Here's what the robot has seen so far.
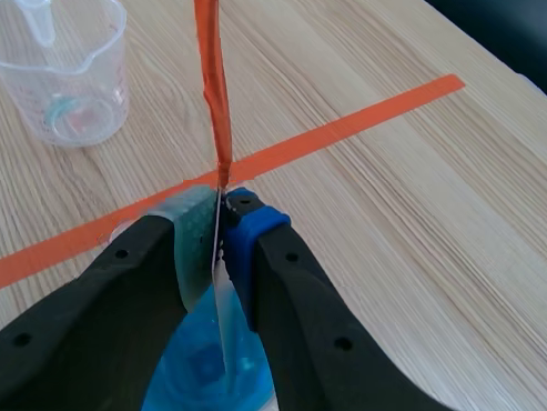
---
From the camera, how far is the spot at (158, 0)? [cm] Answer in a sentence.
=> The spot at (158, 0) has a depth from the camera of 43 cm.
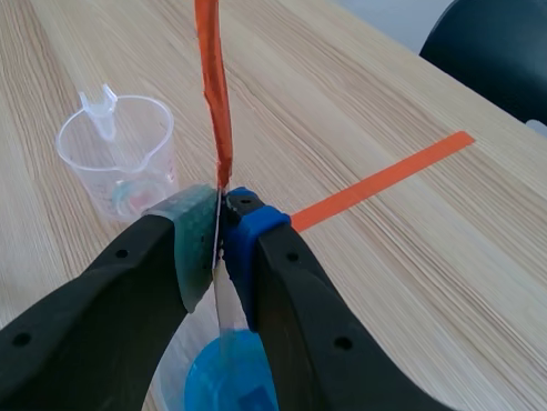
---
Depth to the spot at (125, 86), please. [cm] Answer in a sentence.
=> Measured from the camera, the spot at (125, 86) is 52 cm away.
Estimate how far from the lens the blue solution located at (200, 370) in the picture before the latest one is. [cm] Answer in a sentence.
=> The blue solution located at (200, 370) in the picture before the latest one appears at a camera distance of 24 cm.
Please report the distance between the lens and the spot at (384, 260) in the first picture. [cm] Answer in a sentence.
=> The camera sees the spot at (384, 260) in the first picture at a depth of 30 cm.
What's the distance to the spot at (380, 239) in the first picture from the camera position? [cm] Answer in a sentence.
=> The estimated depth of the spot at (380, 239) in the first picture from the camera is 31 cm.
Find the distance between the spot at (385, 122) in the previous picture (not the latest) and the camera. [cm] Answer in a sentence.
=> The spot at (385, 122) in the previous picture (not the latest) appears at a camera distance of 37 cm.
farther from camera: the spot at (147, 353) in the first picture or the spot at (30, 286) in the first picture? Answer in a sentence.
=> Comparing the spot at (30, 286) in the first picture and the spot at (147, 353) in the first picture, the more distant object is the spot at (30, 286) in the first picture.
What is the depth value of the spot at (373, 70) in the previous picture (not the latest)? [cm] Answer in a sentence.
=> The spot at (373, 70) in the previous picture (not the latest) appears at a camera distance of 41 cm.
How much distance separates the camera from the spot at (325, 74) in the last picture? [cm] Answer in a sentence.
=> The camera depth at the spot at (325, 74) in the last picture is 53 cm.
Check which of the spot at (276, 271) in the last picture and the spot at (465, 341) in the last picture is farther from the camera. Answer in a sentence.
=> Between the spot at (276, 271) in the last picture and the spot at (465, 341) in the last picture, the object deeper in the scene is the spot at (465, 341) in the last picture.
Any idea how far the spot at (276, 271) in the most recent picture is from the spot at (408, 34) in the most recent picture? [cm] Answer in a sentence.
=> A string stretched from the spot at (276, 271) in the most recent picture to the spot at (408, 34) in the most recent picture would measure 99 cm.
